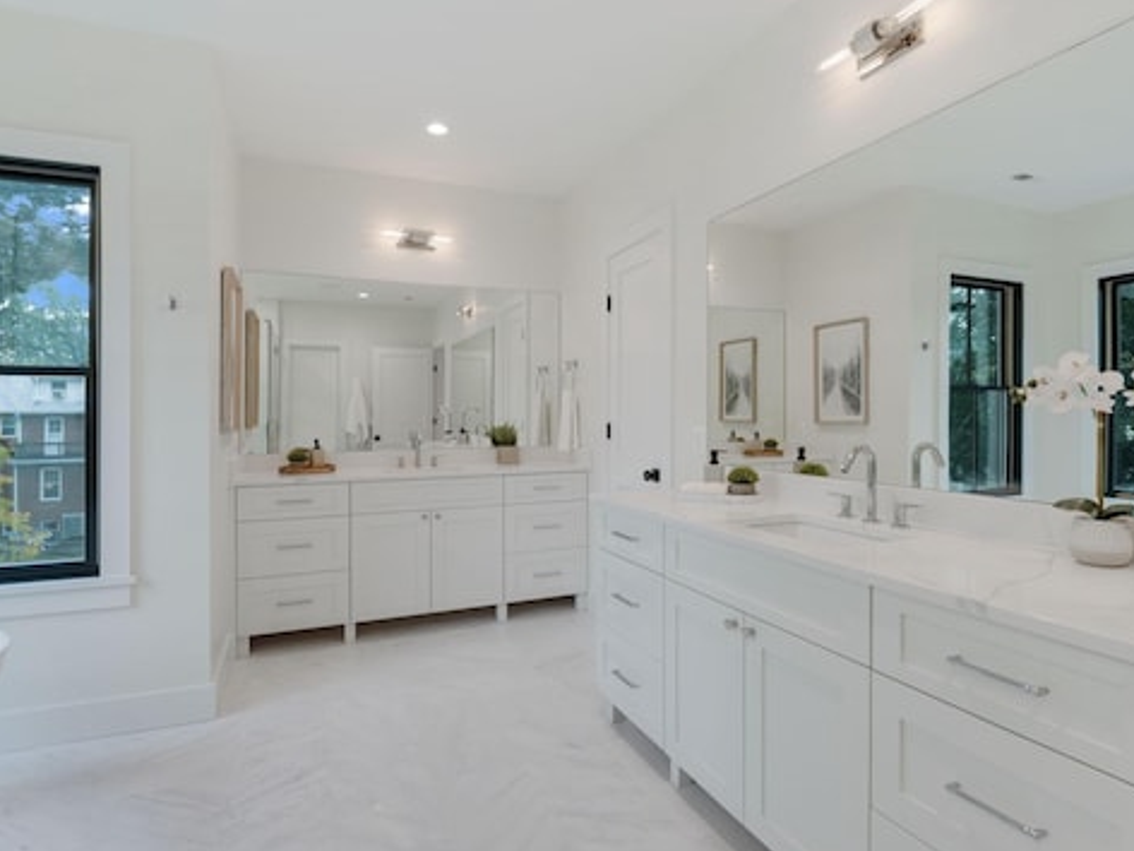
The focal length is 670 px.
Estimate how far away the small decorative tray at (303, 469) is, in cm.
378.7
